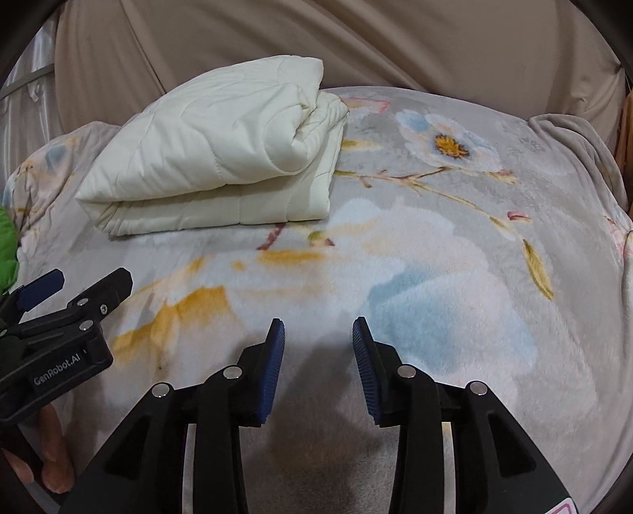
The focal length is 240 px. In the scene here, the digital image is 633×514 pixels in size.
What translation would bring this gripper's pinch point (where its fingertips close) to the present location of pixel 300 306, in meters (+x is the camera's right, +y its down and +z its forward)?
(-0.012, -0.012, 0.016)

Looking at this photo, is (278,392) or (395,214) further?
(395,214)

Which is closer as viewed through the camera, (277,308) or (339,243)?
(277,308)

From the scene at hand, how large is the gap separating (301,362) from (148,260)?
0.160 m

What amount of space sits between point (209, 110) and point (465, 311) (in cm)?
22.5

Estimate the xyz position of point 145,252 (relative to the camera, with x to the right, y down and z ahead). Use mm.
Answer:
(-158, -12, 185)

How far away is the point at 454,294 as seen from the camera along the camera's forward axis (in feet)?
0.480

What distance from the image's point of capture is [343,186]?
0.235m

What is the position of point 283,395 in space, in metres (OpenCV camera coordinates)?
(-0.018, 0.065, 0.110)

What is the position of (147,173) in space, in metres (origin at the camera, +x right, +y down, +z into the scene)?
(-0.127, -0.069, 0.140)

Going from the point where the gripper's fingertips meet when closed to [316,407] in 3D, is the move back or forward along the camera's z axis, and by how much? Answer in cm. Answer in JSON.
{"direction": "back", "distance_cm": 2.4}

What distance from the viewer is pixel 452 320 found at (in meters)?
0.133

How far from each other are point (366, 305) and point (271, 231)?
0.097m

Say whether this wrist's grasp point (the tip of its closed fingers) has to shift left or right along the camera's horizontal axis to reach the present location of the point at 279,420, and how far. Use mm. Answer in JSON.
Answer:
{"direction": "left", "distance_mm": 20}

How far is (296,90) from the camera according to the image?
0.140 m

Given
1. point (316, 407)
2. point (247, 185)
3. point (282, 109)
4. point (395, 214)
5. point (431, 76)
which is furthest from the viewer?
point (431, 76)

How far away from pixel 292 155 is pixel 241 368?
0.377ft

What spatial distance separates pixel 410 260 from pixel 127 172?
22.9cm

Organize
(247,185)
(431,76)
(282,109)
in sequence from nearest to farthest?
1. (282,109)
2. (247,185)
3. (431,76)

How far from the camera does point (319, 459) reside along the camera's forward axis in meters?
0.087

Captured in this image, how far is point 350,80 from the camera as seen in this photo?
1.346ft

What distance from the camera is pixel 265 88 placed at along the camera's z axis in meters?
0.146

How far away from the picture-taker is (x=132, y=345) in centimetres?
12.3

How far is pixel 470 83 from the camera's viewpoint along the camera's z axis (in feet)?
1.151

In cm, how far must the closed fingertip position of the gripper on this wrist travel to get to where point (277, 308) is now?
3.2

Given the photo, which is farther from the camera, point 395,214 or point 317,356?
point 395,214

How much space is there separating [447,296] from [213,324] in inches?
5.90
